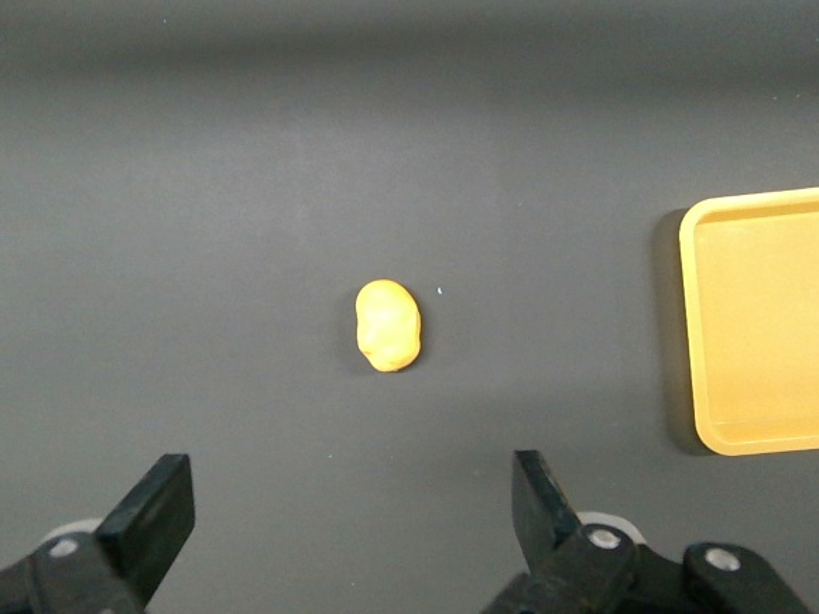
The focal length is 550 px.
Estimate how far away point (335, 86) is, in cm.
59.1
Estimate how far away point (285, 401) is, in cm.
60.1
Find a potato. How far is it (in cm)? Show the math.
Pixel: (387, 325)
Edges: (387, 280), (391, 371)
Span in the image = sqrt((391 - 387)^2 + (371 - 280)^2) = 91 px
Physical span ≈ 9.4 cm
Distance = focal length * physical span / span in the image = 550 * 9.4 / 91 = 56.8 cm
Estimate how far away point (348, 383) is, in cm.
59.8
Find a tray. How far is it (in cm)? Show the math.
Pixel: (766, 319)
Edges: (757, 195), (757, 453)
Span in the image = 453 - 195 = 258 px
Physical span ≈ 26.3 cm
Distance = focal length * physical span / span in the image = 550 * 26.3 / 258 = 56.1 cm
